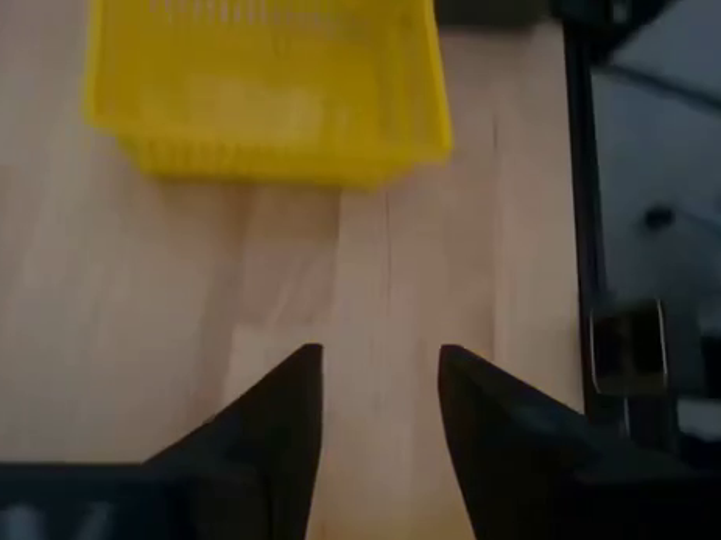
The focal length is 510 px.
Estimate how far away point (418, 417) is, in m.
0.256
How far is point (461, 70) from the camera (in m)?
0.329
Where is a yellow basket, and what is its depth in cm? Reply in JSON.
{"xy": [243, 87], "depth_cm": 27.8}
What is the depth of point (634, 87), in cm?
168.3
